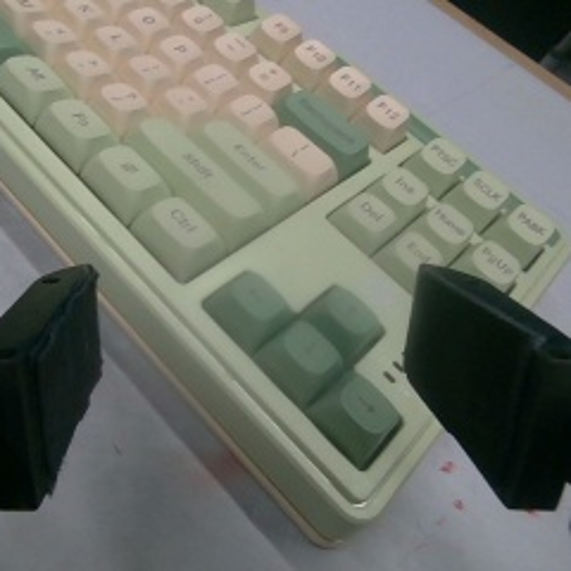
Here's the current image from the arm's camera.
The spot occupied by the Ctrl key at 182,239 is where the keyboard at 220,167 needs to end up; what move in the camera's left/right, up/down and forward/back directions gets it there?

10 millimeters to the left, 24 millimeters down and 19 millimeters back.

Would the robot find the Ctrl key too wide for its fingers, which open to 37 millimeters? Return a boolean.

False

